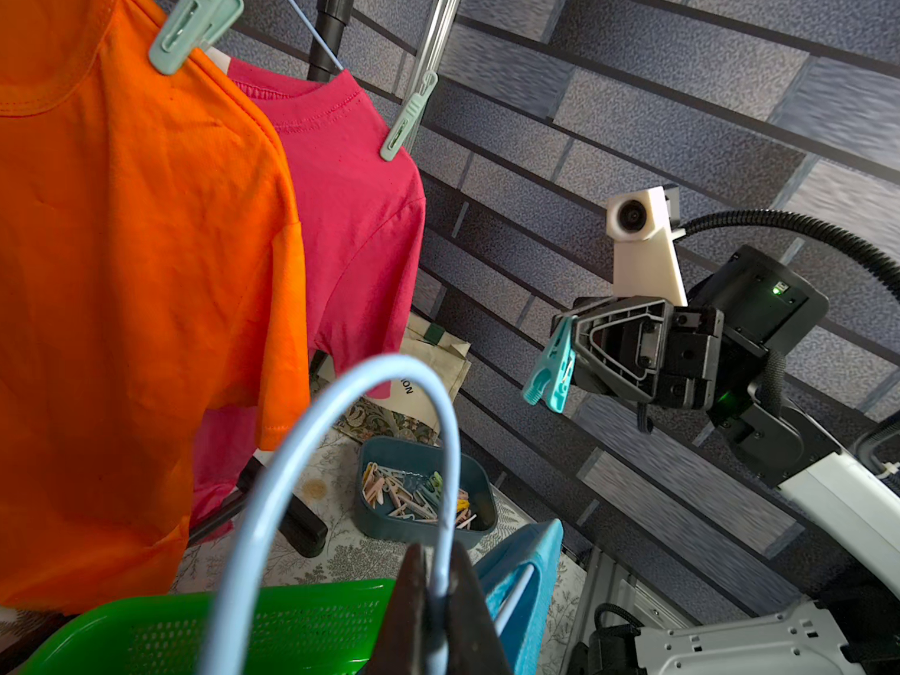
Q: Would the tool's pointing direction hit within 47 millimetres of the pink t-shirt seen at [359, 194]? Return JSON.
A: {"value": false}
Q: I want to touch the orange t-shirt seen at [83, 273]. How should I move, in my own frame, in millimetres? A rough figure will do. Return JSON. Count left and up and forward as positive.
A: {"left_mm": 230, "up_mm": 3, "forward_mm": 190}
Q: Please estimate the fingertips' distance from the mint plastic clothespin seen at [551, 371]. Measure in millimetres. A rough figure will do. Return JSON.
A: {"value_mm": 154}
